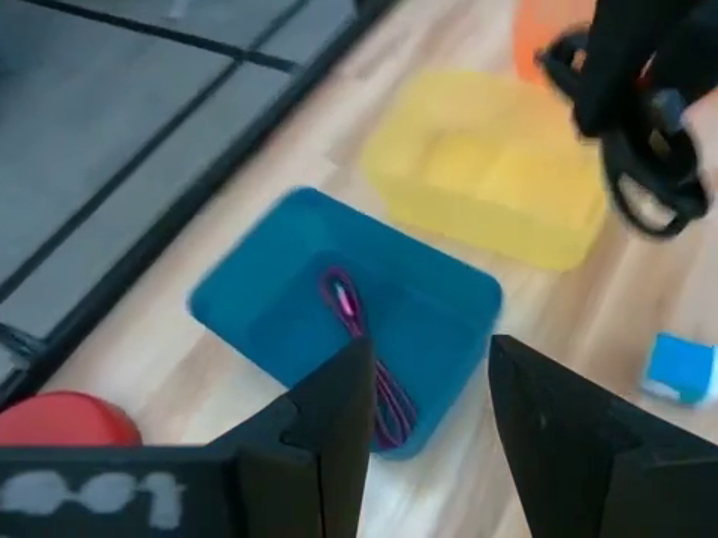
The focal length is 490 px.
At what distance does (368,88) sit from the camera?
1.727 ft

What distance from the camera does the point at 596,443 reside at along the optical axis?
60 millimetres

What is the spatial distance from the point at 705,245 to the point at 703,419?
0.133m

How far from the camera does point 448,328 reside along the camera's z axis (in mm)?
353

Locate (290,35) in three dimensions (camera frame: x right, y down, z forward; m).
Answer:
(-0.303, -1.058, 2.215)

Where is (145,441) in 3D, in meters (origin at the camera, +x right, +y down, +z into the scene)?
(-0.156, 0.127, 0.364)

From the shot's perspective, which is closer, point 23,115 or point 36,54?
point 23,115

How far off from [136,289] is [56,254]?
62.32 inches

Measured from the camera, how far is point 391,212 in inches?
16.47

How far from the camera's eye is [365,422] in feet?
0.283

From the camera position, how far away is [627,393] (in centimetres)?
30.0

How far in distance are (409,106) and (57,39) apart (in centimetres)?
298.0

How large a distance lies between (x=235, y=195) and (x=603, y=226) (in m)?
0.334

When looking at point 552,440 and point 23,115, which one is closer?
point 552,440

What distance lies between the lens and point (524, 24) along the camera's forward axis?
1.478ft

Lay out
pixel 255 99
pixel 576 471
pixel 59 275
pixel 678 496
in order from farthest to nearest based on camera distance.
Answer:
pixel 255 99 > pixel 59 275 > pixel 576 471 > pixel 678 496

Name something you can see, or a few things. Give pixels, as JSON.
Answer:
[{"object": "dark red cord", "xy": [349, 311]}]

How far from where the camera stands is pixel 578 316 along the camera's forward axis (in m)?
0.335
